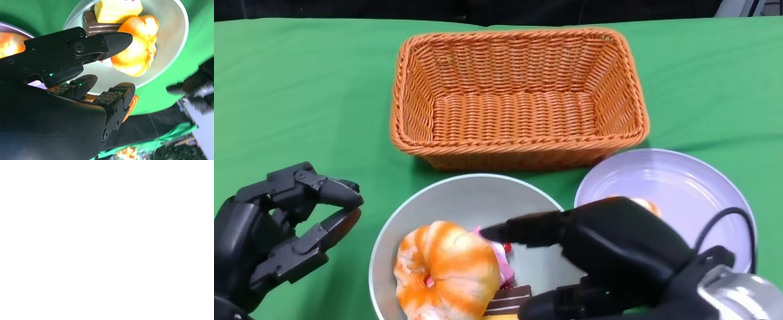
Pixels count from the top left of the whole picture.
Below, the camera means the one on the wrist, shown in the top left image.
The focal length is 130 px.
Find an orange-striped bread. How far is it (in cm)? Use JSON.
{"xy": [137, 50], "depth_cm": 20.3}
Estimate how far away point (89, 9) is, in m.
0.215
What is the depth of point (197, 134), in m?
2.338
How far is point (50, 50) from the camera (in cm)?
7.3
